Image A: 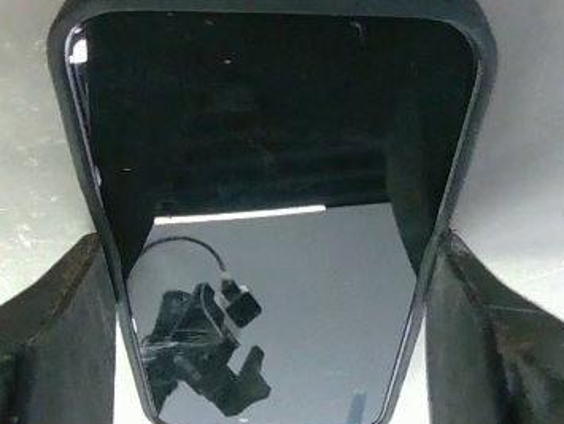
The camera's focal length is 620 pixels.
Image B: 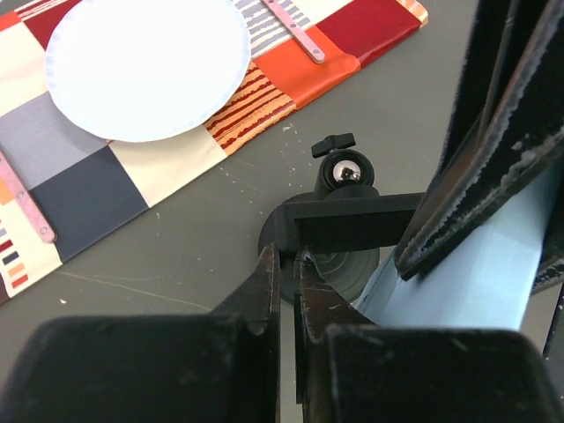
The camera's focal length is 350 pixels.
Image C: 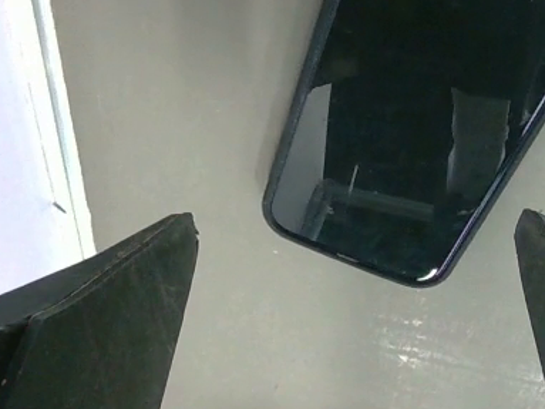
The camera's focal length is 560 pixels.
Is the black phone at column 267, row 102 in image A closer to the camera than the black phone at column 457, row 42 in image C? Yep
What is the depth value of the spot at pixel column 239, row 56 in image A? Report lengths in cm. 10.2 centimetres
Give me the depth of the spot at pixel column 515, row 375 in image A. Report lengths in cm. 6.7 centimetres
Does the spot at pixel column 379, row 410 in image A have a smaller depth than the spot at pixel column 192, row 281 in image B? Yep
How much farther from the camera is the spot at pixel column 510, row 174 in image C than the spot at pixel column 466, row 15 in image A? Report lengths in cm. 7.5 centimetres
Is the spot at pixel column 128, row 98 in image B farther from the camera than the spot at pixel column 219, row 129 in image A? Yep
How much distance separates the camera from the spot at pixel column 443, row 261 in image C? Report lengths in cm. 20.2 centimetres
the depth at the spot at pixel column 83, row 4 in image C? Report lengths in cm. 19.7 centimetres
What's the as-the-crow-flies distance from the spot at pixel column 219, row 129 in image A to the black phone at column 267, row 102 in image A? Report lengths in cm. 1.1 centimetres
